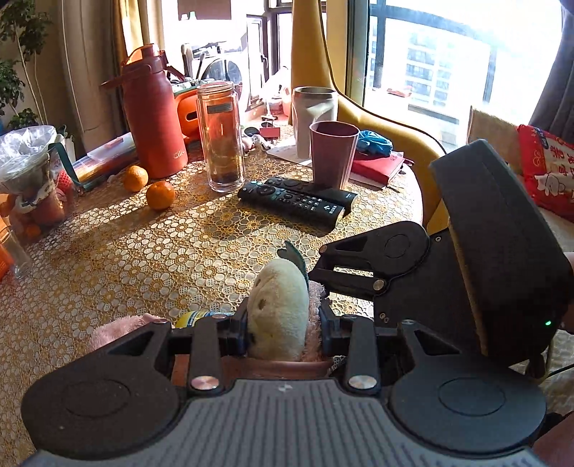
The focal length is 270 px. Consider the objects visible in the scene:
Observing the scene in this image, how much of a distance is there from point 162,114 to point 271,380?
1.631 ft

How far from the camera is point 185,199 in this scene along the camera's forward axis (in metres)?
0.431

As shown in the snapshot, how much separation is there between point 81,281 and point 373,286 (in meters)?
0.364

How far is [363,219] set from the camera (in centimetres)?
38.2

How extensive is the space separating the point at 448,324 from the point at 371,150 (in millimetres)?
449

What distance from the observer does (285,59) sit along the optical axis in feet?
8.086

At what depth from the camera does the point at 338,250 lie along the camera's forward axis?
194 mm

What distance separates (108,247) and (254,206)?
0.781 feet

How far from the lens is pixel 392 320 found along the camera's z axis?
0.133 meters

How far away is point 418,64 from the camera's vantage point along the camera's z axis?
75.13 inches

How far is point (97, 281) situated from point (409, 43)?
9.196 ft

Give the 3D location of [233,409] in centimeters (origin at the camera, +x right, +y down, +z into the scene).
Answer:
(-1.1, 3.7, 5.0)

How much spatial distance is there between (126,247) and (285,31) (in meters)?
2.910

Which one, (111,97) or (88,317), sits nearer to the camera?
(88,317)

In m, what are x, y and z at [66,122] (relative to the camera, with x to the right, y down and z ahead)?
(-1.420, -0.765, 1.196)

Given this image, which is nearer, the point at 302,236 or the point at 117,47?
the point at 302,236

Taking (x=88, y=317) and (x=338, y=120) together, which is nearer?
(x=88, y=317)

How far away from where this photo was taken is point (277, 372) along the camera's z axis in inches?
3.95

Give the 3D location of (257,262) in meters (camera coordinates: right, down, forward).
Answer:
(-0.031, 0.027, 0.321)

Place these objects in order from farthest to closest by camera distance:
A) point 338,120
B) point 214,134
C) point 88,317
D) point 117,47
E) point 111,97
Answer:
point 111,97 → point 117,47 → point 338,120 → point 214,134 → point 88,317

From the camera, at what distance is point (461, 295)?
11.0 cm

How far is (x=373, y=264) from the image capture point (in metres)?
0.163

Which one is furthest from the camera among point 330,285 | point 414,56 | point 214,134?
point 414,56
